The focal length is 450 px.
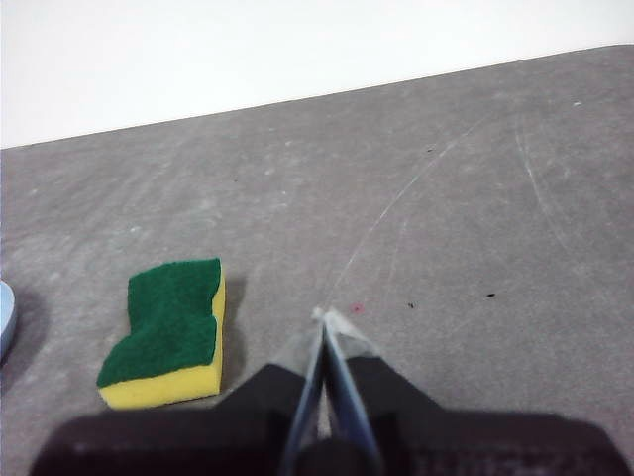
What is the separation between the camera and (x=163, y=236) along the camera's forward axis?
17.31 inches

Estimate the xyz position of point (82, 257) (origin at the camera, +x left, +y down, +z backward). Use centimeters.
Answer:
(23.3, 2.0, -43.2)

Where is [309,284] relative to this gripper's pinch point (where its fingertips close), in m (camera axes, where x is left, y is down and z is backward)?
(0.012, 0.010, -0.206)

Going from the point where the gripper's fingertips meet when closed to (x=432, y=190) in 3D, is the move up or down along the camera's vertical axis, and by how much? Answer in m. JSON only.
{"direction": "up", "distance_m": 0.069}

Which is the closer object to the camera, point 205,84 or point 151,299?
point 151,299

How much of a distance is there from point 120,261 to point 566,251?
1.223ft

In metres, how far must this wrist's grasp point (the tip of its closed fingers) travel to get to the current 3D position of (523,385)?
0.159

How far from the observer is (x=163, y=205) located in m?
0.496

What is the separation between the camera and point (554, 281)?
0.976 feet

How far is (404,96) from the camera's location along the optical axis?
0.666 metres

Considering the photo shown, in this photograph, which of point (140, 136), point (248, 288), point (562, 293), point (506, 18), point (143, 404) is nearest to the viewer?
point (143, 404)

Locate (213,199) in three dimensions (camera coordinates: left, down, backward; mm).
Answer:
(122, -40, -488)

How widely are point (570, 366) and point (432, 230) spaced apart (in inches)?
6.04

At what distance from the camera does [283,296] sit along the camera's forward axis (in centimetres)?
33.4

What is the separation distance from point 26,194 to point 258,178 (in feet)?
1.086

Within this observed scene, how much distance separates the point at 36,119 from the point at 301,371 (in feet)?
2.903

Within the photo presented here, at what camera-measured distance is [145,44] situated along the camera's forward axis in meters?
0.713

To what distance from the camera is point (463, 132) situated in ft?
1.713

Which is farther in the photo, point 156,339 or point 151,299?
point 151,299

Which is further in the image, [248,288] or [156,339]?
[248,288]

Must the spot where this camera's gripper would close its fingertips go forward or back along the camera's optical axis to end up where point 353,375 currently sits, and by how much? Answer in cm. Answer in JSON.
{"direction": "back", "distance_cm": 4.2}

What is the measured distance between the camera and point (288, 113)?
69.9 cm

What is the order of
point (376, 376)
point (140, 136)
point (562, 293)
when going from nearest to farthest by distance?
point (376, 376) → point (562, 293) → point (140, 136)

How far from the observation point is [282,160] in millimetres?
548

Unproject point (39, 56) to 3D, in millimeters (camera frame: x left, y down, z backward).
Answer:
(463, -293, -725)

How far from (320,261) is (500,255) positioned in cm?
13.7

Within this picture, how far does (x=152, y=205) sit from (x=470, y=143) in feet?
1.181
